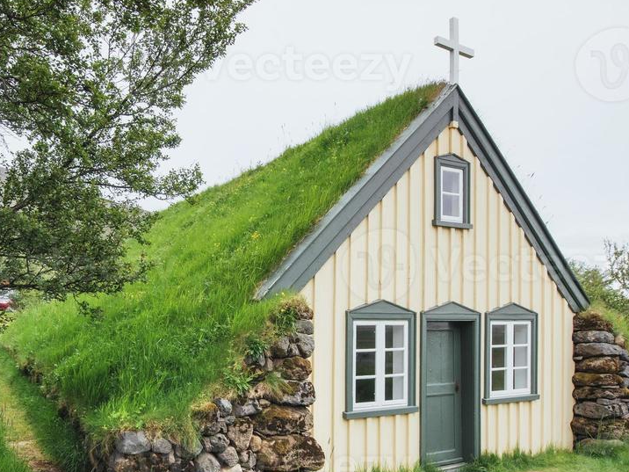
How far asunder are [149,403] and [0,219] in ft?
8.11

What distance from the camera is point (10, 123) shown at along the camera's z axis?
508 centimetres

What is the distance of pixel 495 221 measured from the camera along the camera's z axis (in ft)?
32.1

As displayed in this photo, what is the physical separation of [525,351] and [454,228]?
9.39 ft

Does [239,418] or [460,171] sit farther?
[460,171]

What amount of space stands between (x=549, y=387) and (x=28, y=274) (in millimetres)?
9364

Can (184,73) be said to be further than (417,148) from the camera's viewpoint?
Yes

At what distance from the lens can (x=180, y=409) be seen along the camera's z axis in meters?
5.05

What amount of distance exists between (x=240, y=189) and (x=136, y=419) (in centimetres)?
901

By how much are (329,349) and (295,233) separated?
170 centimetres

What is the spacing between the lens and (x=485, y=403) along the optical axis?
8939 mm

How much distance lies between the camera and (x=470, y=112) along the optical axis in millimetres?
9520

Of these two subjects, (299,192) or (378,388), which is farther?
(299,192)

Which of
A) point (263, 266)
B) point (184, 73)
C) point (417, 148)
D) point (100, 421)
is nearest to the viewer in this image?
point (100, 421)

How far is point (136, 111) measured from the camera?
10061 mm

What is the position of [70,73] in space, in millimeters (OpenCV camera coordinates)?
(-2653, -1753, 5215)

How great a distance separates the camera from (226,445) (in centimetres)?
531

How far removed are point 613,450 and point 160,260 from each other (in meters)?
9.34

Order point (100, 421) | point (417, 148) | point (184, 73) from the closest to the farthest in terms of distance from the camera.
point (100, 421) < point (417, 148) < point (184, 73)

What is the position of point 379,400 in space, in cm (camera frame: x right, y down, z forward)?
(87, 242, 745)

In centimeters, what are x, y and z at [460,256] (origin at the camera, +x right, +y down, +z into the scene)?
(227, 41, 903)

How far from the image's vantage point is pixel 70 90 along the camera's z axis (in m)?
5.07

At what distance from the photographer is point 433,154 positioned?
8939 mm
